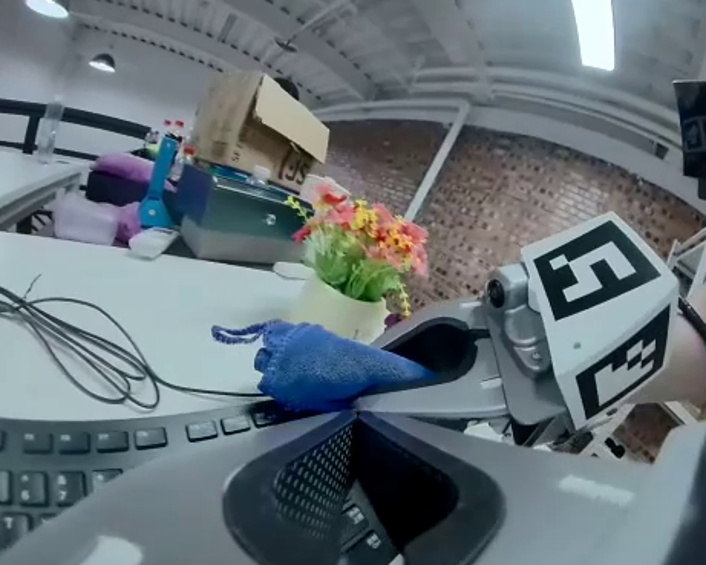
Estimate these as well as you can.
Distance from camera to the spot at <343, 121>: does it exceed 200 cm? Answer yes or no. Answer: Yes
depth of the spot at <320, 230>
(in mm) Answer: 251
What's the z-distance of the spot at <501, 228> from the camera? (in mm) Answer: 1768
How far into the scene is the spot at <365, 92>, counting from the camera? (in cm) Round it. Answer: 305
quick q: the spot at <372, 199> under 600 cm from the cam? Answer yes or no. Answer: Yes
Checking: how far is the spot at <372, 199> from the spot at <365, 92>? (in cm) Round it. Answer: 189
